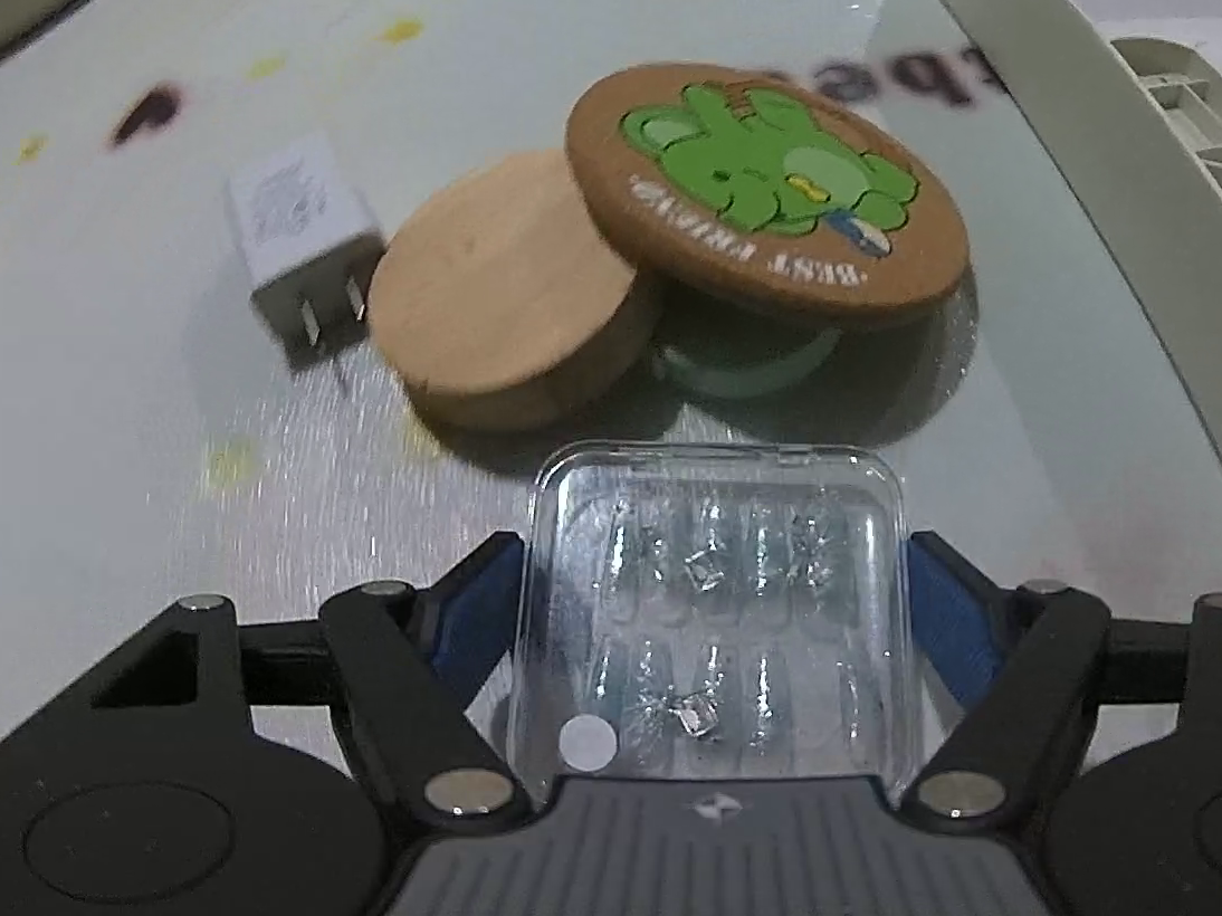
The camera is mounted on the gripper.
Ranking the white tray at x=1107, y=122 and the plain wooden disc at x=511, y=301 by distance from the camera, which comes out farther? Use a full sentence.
Seen from the camera, of the white tray at x=1107, y=122 and the plain wooden disc at x=511, y=301 the further one is the white tray.
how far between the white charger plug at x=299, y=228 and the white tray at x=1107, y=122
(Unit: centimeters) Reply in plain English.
Straight-line distance, the white charger plug at x=299, y=228 to the white tray at x=1107, y=122: 20.0 centimeters.
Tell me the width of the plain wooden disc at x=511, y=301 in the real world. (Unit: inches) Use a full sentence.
The estimated width of the plain wooden disc at x=511, y=301 is 2.0 inches.
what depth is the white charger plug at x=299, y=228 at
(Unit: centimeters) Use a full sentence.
The range from the camera to the white charger plug at x=299, y=228 is 17.9 centimeters.
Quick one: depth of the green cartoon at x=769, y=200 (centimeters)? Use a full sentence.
Measured from the camera, the green cartoon at x=769, y=200 is 17.4 centimeters away.
